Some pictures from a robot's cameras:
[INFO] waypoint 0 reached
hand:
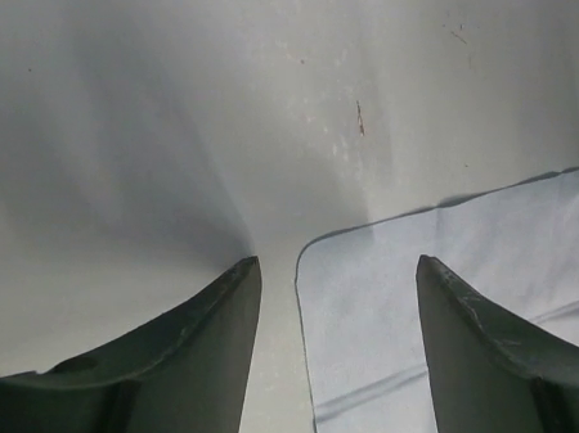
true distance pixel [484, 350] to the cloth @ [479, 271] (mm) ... 120
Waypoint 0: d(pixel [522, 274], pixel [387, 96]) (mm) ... 104
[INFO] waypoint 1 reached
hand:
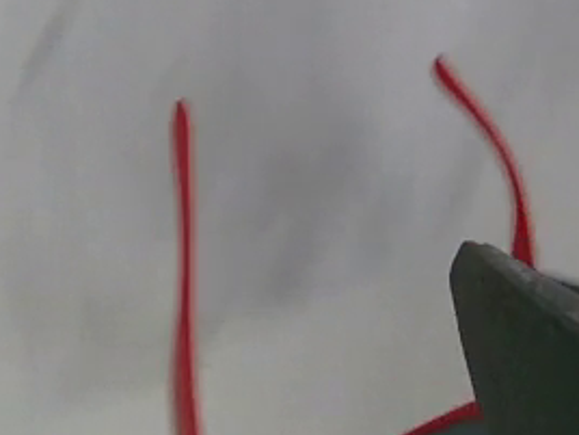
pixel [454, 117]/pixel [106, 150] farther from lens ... pixel [454, 117]
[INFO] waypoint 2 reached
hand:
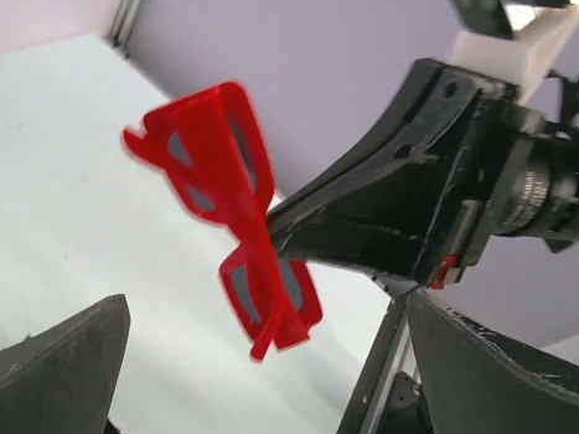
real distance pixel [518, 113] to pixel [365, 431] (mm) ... 537
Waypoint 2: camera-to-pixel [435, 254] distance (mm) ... 232
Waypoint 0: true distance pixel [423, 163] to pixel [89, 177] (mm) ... 98
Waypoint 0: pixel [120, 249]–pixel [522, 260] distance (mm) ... 150
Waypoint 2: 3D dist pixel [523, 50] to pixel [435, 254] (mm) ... 98
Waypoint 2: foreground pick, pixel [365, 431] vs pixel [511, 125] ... pixel [511, 125]
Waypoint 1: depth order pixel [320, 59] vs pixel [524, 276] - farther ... pixel [320, 59]
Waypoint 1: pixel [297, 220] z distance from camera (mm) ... 388
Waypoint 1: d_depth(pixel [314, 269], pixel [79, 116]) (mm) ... 59
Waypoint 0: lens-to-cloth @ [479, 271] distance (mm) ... 190
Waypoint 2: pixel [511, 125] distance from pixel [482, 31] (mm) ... 53
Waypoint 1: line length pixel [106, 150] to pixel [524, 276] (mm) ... 243
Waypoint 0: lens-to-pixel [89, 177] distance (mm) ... 129
